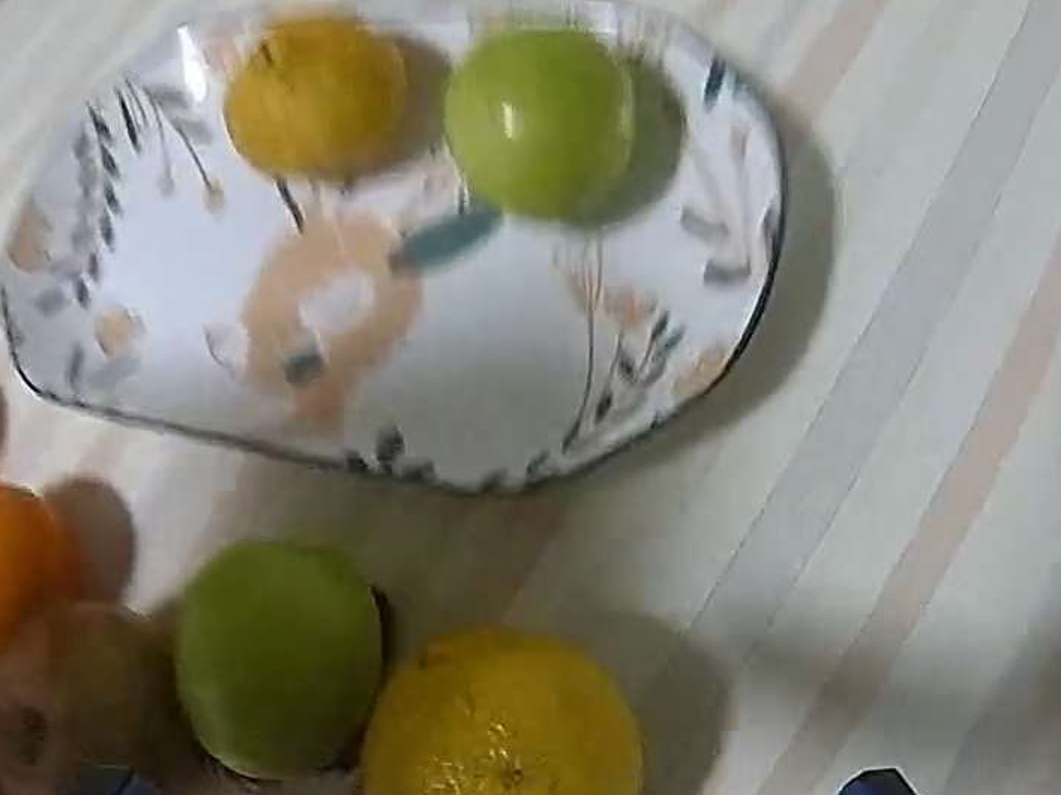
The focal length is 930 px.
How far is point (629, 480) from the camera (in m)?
0.250
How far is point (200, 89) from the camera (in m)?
0.319
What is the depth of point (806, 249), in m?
0.248
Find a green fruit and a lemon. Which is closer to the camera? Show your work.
Green fruit: at (278, 633), depth ≈ 21.7 cm
Lemon: at (503, 749), depth ≈ 18.3 cm
Comparison: 18.3 < 21.7
Answer: lemon
